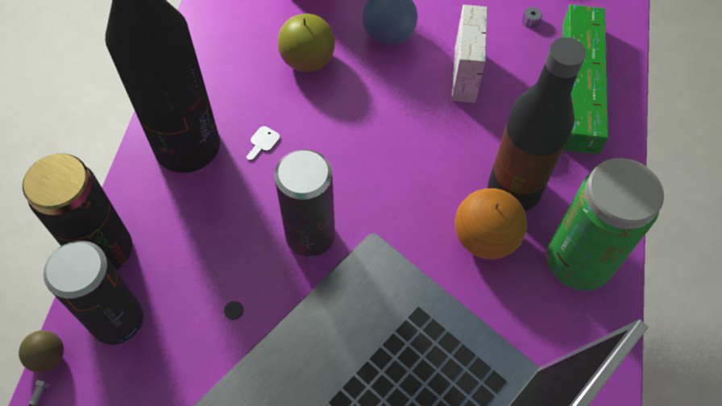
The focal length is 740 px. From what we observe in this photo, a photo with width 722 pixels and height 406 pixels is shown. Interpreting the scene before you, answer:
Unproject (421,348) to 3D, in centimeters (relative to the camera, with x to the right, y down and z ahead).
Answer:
(5.8, 14.1, 71.6)

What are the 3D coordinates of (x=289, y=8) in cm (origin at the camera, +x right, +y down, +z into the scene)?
(-9.1, -24.9, 94.2)

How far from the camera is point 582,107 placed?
829 millimetres

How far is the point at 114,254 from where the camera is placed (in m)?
0.737

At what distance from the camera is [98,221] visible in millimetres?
683

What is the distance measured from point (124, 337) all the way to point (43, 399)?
94 millimetres

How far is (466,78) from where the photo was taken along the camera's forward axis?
83.5cm

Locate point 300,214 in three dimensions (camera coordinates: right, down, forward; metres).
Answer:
(-0.056, 0.011, 0.687)

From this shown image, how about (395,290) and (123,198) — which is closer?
(395,290)

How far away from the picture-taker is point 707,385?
147.5cm

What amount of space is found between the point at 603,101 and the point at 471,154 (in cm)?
16.0

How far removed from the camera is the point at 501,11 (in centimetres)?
94.3

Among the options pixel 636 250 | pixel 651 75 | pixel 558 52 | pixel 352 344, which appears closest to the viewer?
pixel 558 52

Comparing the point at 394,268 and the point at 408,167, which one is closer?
the point at 394,268

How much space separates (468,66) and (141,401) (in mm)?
486

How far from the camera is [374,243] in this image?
771mm

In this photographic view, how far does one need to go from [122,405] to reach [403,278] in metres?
0.298

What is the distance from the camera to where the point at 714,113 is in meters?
1.794

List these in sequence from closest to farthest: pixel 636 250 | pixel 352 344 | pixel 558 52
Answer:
pixel 558 52
pixel 352 344
pixel 636 250

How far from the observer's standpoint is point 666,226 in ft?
5.396

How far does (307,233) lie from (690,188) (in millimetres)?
1266

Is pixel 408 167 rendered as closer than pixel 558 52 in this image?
No

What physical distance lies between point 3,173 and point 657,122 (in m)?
1.546
